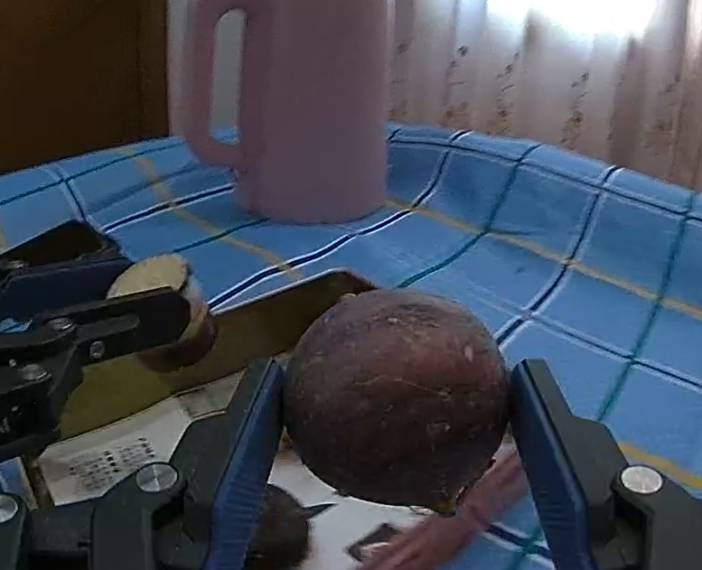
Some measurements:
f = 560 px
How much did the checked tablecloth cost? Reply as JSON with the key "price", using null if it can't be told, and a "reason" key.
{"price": null, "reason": "The photo doesn't show what the tablecloth cost."}

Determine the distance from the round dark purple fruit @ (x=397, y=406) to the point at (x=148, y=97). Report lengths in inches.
Estimated: 43.8 in.

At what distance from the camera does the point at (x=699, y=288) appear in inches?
Depth: 13.7 in.

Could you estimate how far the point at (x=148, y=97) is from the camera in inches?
It's 41.1 in away.

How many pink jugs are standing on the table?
There is one pink jug on the table.

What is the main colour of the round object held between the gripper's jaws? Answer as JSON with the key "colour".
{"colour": "dark purplish brown"}

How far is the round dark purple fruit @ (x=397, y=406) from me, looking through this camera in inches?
It's 3.9 in away.

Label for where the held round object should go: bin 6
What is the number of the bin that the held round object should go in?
Bin 6

